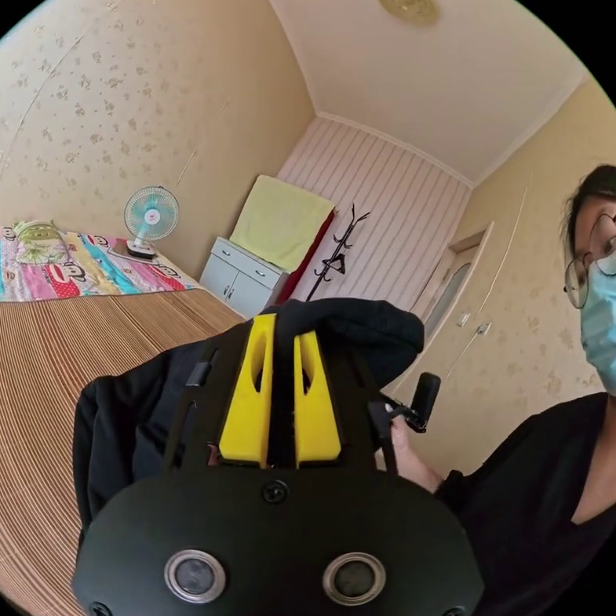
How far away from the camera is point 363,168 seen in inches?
107.19

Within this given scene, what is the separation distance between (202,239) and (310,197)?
1.366m

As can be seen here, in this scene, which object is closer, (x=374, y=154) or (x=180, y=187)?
(x=180, y=187)

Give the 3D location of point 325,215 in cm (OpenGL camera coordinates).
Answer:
(21.9, 109.5, -252.2)

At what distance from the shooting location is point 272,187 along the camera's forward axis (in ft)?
8.322

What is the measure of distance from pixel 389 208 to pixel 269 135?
1.811m

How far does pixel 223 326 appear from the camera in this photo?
3.888 ft

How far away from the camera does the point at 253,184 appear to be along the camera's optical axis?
8.462 ft

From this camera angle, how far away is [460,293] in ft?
6.136

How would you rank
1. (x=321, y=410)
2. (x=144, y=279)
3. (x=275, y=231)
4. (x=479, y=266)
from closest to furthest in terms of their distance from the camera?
(x=321, y=410) < (x=144, y=279) < (x=479, y=266) < (x=275, y=231)

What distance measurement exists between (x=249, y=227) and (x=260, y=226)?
153 mm

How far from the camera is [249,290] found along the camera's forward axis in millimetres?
2502

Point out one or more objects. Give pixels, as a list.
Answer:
- black pants (140, 422)

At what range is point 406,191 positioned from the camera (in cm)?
270.5

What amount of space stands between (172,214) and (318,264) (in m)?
1.902

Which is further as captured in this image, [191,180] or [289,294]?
[289,294]

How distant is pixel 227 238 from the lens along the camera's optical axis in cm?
268.4

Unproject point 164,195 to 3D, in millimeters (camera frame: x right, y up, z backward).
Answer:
(-1009, 832, -1275)
